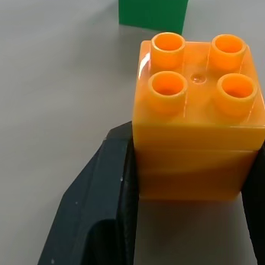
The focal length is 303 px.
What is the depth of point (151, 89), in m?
0.070
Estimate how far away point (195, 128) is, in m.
0.071
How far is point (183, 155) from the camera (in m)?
0.077
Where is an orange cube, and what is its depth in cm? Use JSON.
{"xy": [195, 118], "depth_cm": 7.1}
